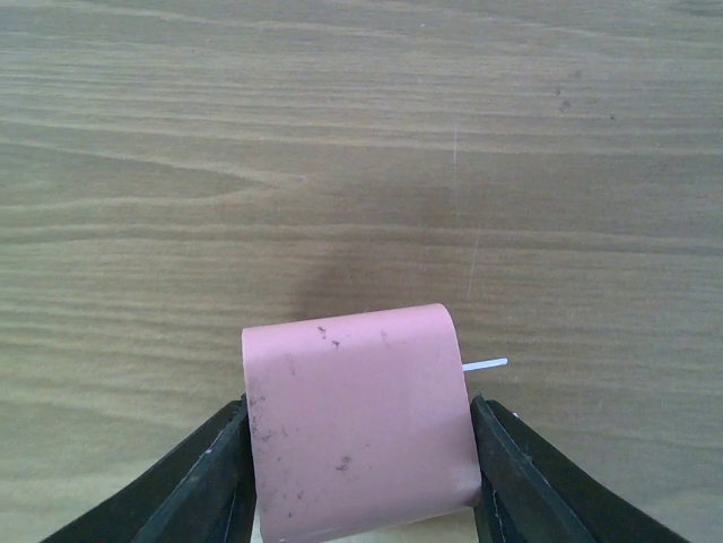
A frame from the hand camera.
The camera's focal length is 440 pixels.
pixel (264, 343) distance from viewpoint: 3.4 in.
farther one between pixel (542, 494) and pixel (215, 181): Pixel (215, 181).
farther from camera (pixel (33, 391) vs pixel (306, 337)): Pixel (33, 391).
nearer the camera, pixel (92, 110) or pixel (324, 338): Pixel (324, 338).
pixel (264, 343) → pixel (306, 337) length: 0.3 in.
